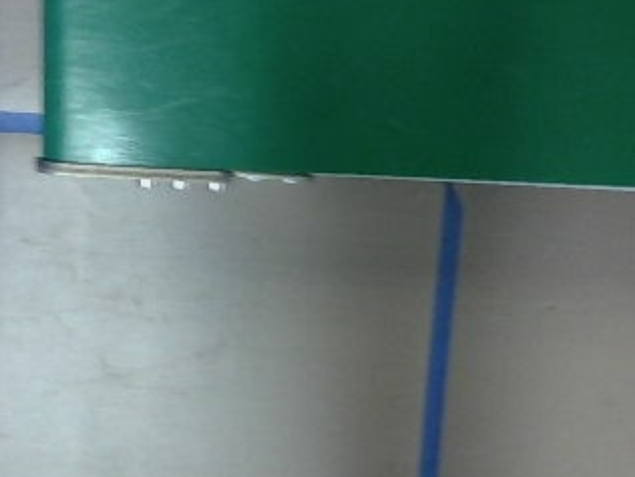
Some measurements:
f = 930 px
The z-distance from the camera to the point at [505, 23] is 38.1 centimetres.
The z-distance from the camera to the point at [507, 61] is 38.4 centimetres.
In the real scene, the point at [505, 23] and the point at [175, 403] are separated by 24.4 centimetres, point to point.
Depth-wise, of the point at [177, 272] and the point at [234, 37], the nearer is the point at [234, 37].
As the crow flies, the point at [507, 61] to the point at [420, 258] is 12.1 centimetres.
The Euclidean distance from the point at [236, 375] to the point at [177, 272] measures 6.0 centimetres.
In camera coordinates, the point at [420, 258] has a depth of 46.9 centimetres.
